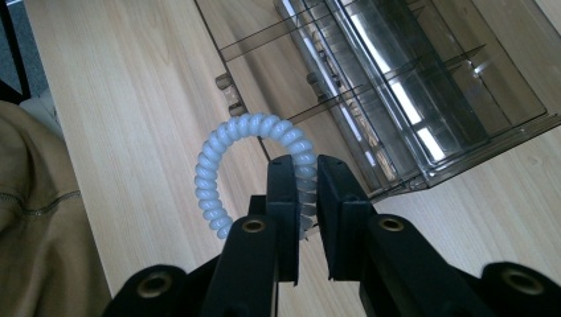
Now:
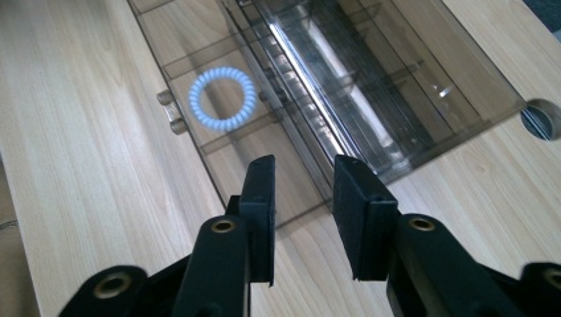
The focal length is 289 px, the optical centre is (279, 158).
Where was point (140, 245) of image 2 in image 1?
[191, 220]
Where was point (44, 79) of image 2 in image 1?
[96, 57]
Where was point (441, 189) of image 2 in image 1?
[488, 179]
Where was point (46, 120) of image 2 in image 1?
[100, 98]
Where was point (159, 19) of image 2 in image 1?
out of view
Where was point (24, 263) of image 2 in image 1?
[86, 230]
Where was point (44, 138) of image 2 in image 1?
[99, 114]
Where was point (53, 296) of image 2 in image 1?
[115, 261]
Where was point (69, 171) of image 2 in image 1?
[123, 147]
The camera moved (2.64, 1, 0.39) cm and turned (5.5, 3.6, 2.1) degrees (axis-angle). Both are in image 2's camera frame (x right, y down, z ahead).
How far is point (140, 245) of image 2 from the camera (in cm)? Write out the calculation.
In image 1: (191, 220)
Lens distortion: small
Corrected for the turn = (191, 220) rotated by (-5.5, -3.6, -2.1) degrees = (171, 255)
Parallax in x = 171 - 140 = 31 px
Pixels from centre = 171 - 279 = -108 px
Depth = (focal length · move right - pixels from centre · move ahead) / parallax = (289 · 2.64 - (-108) · 0.39) / 31 = (762.96 - (-42.12)) / 31 = 805.08 / 31 = 26.0 cm
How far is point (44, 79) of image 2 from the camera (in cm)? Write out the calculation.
In image 1: (96, 57)
Lens distortion: small
Corrected for the turn = (96, 57) rotated by (-5.5, -3.6, -2.1) degrees = (72, 91)
Parallax in x = 72 - 44 = 28 px
Pixels from centre = 72 - 279 = -207 px
Depth = (focal length · move right - pixels from centre · move ahead) / parallax = (289 · 2.64 - (-207) · 0.39) / 28 = (762.96 - (-80.73)) / 28 = 843.69 / 28 = 30.1 cm
